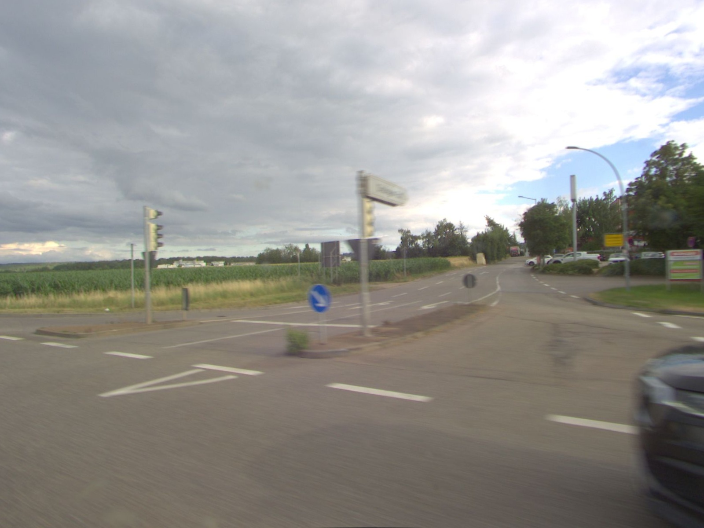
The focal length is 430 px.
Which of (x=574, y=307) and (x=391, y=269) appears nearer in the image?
(x=574, y=307)

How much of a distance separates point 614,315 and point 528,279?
2499 centimetres

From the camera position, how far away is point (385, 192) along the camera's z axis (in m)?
11.1

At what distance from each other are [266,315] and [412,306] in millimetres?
6553

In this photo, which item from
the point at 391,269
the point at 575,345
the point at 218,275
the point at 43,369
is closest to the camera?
the point at 43,369

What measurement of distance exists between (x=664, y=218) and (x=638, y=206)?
8.53 ft

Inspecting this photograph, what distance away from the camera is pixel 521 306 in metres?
18.9

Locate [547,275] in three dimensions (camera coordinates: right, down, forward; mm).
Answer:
(19850, 1145, 43229)

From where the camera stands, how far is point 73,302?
2221 cm

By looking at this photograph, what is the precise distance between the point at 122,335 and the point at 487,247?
72.4m

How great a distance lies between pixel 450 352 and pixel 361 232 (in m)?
3.34

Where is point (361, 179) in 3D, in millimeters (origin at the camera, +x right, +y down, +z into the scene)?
(238, -1896, 10135)

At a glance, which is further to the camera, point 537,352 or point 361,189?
point 361,189

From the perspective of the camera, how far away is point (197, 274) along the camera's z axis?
42085 millimetres

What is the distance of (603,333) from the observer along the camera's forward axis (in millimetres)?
10934

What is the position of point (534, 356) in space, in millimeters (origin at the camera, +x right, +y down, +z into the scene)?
(3544, 1721, 8233)

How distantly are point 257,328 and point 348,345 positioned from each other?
17.9 ft

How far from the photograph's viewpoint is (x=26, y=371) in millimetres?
7627

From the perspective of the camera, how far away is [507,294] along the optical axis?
1036 inches

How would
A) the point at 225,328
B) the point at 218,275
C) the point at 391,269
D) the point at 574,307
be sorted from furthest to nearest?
the point at 391,269, the point at 218,275, the point at 574,307, the point at 225,328

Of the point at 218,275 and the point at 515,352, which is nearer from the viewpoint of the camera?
the point at 515,352

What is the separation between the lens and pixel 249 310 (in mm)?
21849

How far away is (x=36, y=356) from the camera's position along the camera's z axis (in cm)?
907
